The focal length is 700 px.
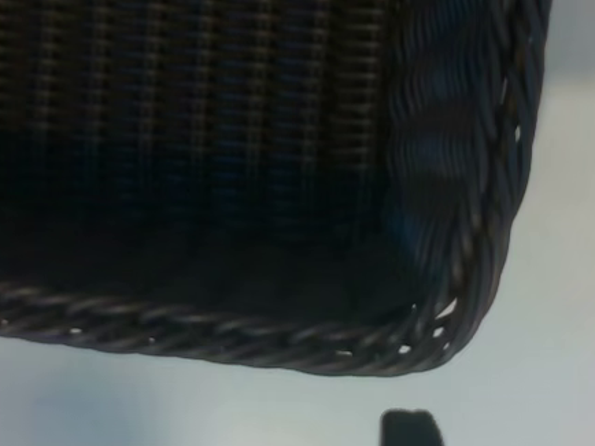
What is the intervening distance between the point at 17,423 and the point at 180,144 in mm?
146

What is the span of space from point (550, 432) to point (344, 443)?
87 millimetres

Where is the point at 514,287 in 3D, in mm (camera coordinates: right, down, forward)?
(92, 27, 299)

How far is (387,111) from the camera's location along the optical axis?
0.273 metres

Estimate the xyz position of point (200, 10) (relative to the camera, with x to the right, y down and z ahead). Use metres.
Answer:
(-0.037, -0.081, 0.273)

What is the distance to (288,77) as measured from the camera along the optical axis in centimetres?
27.3

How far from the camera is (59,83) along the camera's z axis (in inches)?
10.88

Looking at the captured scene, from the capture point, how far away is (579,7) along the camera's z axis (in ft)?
0.929

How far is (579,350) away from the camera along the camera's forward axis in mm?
299

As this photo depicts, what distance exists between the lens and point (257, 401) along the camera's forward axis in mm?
303

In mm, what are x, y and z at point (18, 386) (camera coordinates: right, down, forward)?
(-122, 72, 310)

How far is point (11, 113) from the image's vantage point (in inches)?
10.90

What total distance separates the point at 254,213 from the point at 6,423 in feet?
0.488

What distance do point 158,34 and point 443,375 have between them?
18.2 centimetres

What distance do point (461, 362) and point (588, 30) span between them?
0.474ft

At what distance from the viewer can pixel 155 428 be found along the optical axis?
0.305 meters

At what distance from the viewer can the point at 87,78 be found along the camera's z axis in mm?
276

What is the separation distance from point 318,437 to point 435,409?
0.051 meters
